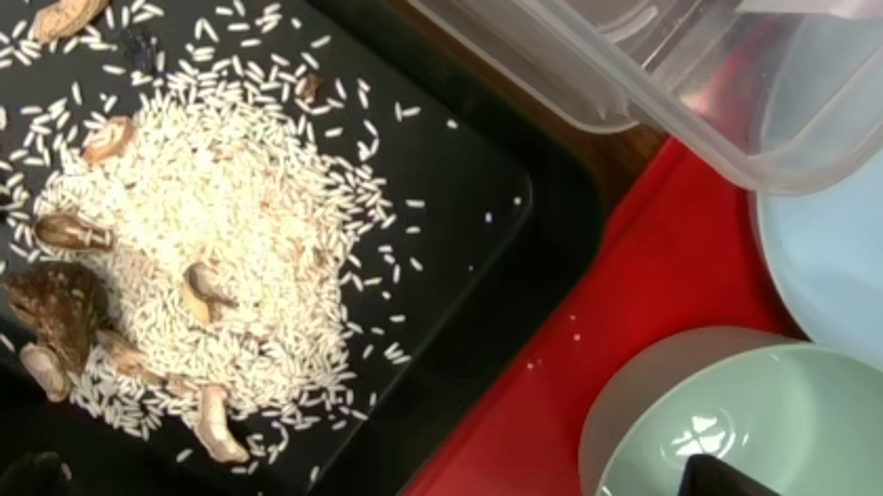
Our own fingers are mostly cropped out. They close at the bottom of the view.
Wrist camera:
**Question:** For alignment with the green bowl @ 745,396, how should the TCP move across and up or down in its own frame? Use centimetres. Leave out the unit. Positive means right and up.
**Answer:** 14.3, -9.5

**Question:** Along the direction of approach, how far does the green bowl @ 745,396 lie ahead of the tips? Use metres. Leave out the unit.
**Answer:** 0.143

